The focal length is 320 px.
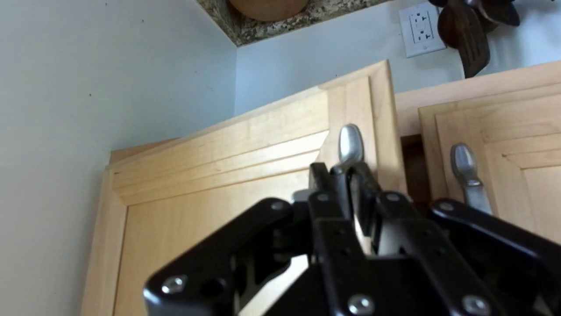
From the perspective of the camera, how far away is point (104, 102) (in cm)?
43.7

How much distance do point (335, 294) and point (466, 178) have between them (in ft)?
0.593

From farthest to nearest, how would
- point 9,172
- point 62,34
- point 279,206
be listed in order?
point 62,34
point 9,172
point 279,206

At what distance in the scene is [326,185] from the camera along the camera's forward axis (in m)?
0.141

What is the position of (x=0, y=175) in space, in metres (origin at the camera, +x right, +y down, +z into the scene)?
(-0.278, 0.017, 0.317)

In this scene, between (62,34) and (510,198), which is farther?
(62,34)

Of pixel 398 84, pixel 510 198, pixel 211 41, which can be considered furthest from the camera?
pixel 211 41

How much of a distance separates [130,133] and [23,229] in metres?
0.183

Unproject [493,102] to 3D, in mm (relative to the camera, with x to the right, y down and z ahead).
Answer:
(153, -41, 234)

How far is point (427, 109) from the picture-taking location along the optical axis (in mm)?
254

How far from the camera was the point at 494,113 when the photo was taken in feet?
0.749

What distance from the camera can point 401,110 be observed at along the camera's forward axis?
279 millimetres

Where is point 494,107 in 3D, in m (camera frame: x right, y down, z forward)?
(0.151, -0.037, 0.230)

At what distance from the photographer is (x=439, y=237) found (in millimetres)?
96

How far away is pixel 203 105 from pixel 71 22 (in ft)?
0.903

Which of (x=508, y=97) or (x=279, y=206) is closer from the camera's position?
(x=279, y=206)

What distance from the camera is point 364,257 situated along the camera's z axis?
87 millimetres

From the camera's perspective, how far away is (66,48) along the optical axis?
0.397 meters

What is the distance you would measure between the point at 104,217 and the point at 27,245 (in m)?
0.074

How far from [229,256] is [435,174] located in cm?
19.0

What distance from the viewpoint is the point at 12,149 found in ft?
1.079

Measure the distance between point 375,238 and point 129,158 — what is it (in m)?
0.331
